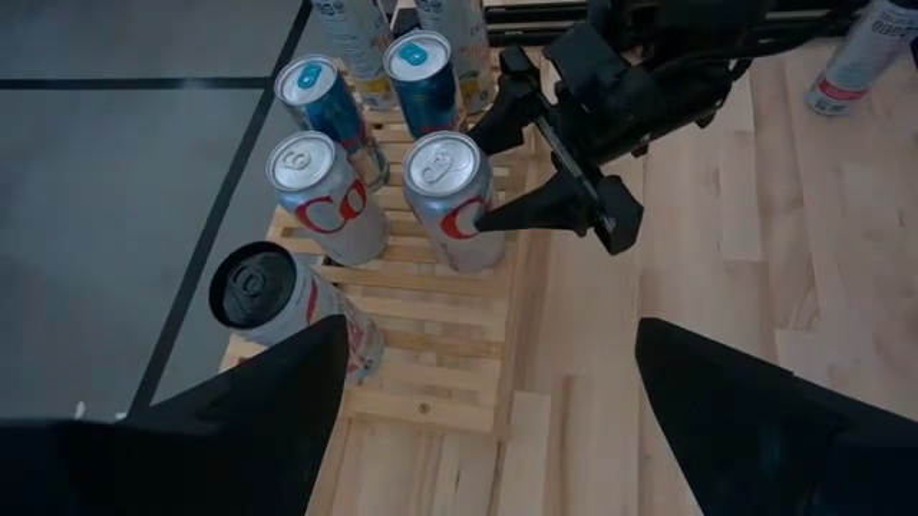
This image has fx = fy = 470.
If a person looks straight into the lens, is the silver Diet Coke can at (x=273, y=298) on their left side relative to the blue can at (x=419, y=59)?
no
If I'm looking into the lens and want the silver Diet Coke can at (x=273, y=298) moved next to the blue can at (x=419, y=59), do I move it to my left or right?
left
